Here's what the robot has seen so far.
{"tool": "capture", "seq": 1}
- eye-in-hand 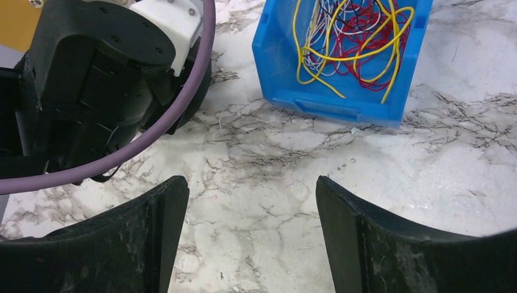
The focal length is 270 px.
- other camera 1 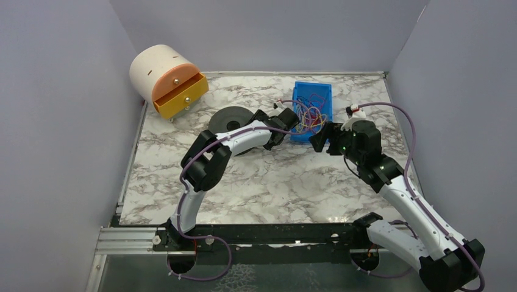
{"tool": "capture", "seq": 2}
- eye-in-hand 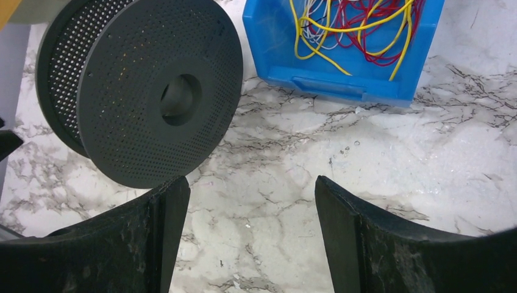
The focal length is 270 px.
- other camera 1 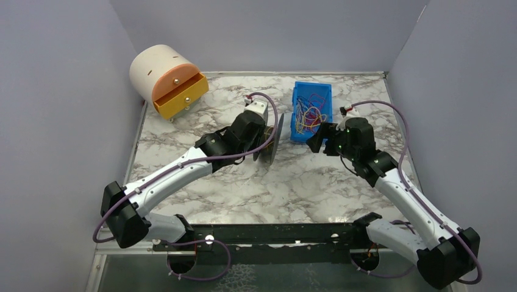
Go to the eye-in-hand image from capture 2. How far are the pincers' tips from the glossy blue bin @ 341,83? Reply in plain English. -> Distance from the fingertips to the glossy blue bin @ 341,83: 15.3 cm.
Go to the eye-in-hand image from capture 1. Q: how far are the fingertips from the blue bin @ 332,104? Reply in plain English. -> From the fingertips, the distance to the blue bin @ 332,104 comes to 16.9 cm.
